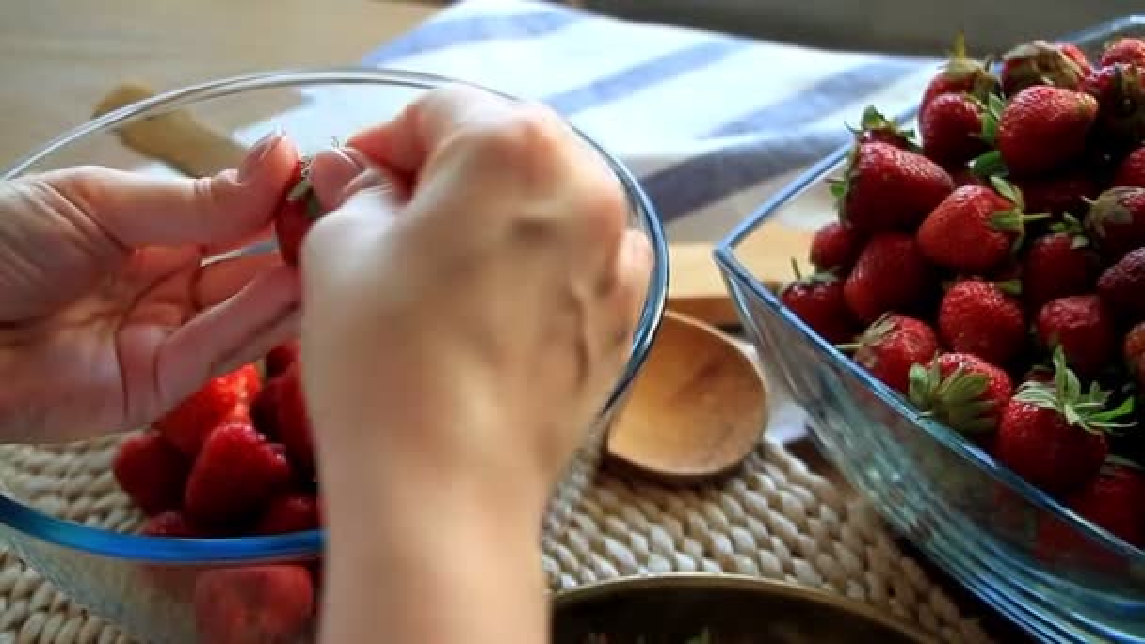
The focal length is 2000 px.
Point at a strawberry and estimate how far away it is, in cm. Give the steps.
Location: (1057, 430)
Edge pixels: (1015, 471), (1098, 388)
Size in the image = √((1098 − 1015)² + (471 − 388)²) = 117 px
Physical size ≈ 3.4 cm
Depth = focal length × physical size / size in the image = 2000 × 3.4 / 117 = 58.1 cm
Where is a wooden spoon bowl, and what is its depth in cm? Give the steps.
Location: (690, 405)
Edge pixels: (650, 475), (729, 338)
Size in the image = √((729 − 650)² + (475 − 338)²) = 158 px
Physical size ≈ 5.7 cm
Depth = focal length × physical size / size in the image = 2000 × 5.7 / 158 = 72.2 cm
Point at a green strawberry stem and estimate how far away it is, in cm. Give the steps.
Location: (1076, 400)
Edge pixels: (1023, 383), (1132, 424)
Size in the image = √((1132 − 1023)² + (424 − 383)²) = 116 px
Physical size ≈ 3.5 cm
Depth = focal length × physical size / size in the image = 2000 × 3.5 / 116 = 60.3 cm
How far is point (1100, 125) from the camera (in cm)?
66.4
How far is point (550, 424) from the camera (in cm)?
45.1
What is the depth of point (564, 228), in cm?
45.6
